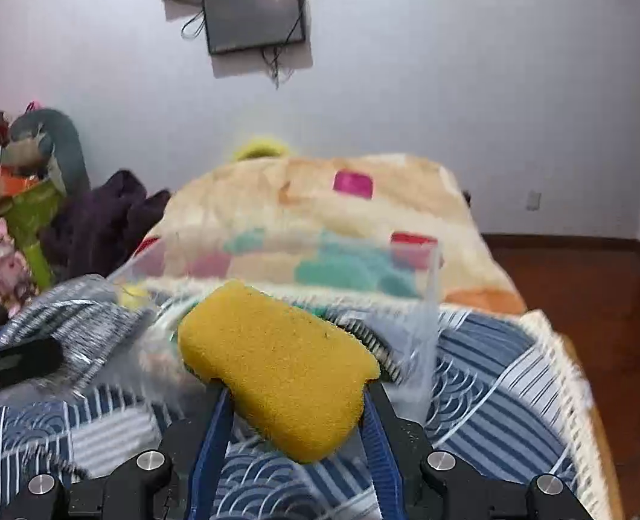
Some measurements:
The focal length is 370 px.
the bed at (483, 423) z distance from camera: 212 millimeters
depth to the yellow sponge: 95 millimeters
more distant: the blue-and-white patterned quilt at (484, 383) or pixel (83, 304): the blue-and-white patterned quilt at (484, 383)
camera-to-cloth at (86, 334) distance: 134 millimeters
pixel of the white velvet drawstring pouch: not found
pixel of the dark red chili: no dark red chili visible
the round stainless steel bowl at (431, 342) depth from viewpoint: not in view
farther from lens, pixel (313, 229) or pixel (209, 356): pixel (313, 229)
